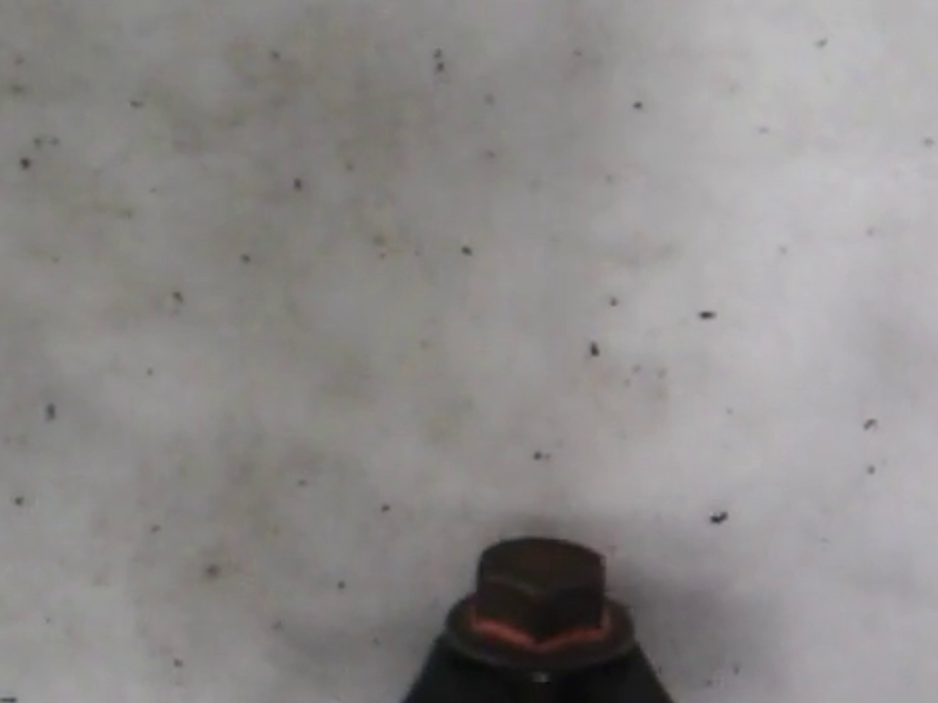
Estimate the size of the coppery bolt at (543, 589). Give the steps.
Physical size ~ 1.4 cm
Endpoints: (477, 589), (605, 589)
Size in pixels = 605 - 477 = 128 px
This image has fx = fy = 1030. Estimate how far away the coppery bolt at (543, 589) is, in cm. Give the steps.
Distance from the camera = focal length * physical size / size in pixels = 1030 * 1.4 / 128 = 11.3 cm
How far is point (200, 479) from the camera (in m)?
0.126
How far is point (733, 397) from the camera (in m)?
0.126
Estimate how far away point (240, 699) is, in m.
0.131
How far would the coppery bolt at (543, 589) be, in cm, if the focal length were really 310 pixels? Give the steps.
Distance from the camera = focal length * physical size / size in pixels = 310 * 1.4 / 128 = 3.4 cm
